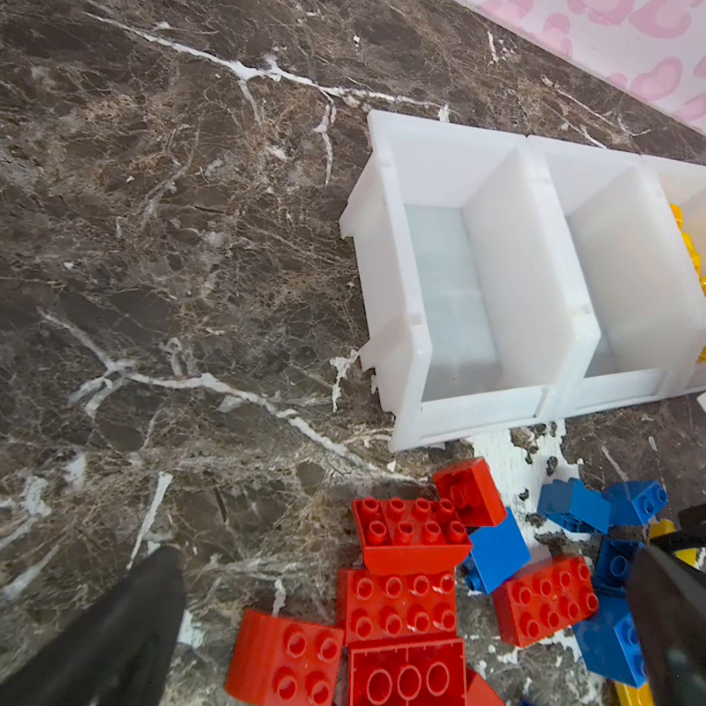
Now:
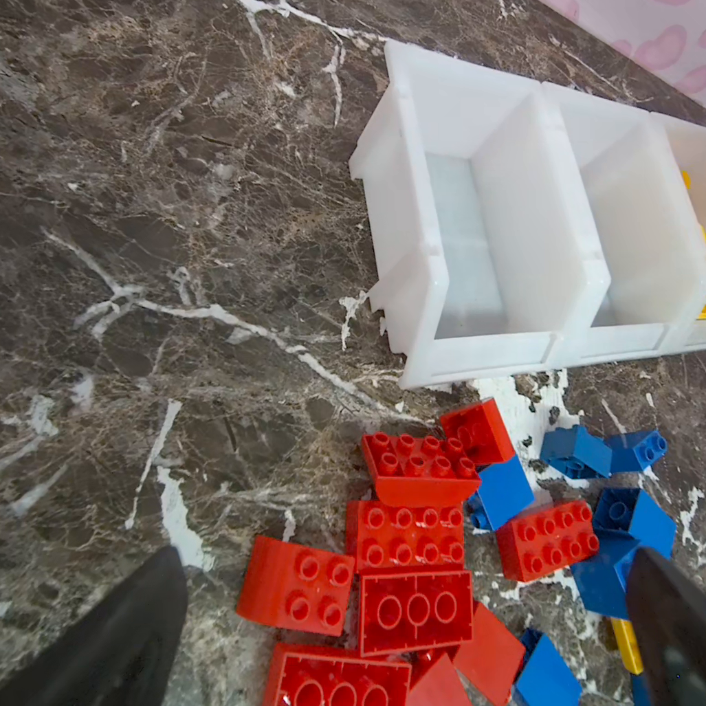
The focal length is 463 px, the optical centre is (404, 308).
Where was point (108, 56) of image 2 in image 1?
[104, 135]
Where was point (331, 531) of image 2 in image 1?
[322, 600]
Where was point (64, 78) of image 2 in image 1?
[62, 159]
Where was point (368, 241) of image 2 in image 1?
[358, 298]
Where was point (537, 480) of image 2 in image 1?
[534, 535]
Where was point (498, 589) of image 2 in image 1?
[495, 653]
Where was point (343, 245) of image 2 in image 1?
[334, 304]
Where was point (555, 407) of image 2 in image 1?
[553, 457]
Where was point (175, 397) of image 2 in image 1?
[166, 470]
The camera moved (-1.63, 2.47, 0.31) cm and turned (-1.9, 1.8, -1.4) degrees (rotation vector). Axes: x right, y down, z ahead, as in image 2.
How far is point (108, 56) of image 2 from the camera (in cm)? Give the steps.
Match in image 1: (104, 135)
Lens distortion: small, but non-square pixels can throw off triangulation
Depth ~ 26.9 cm
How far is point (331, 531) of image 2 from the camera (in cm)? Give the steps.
Match in image 1: (322, 600)
Lens distortion: small, but non-square pixels can throw off triangulation
Depth ~ 24.5 cm
